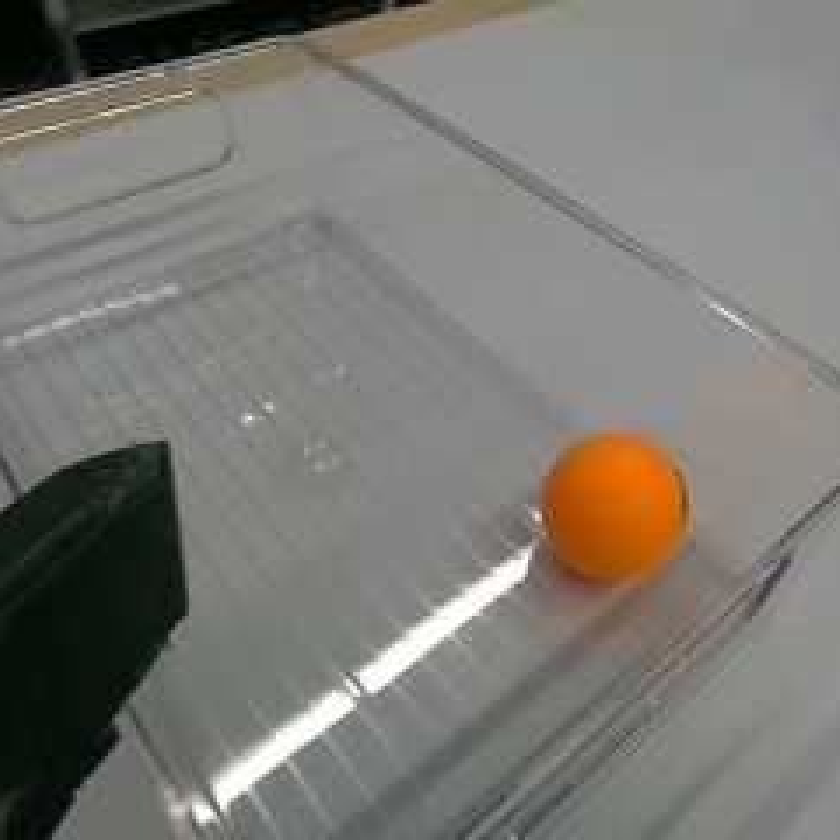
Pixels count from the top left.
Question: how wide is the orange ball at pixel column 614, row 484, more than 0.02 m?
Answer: yep

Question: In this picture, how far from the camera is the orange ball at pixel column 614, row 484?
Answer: ~0.200 m

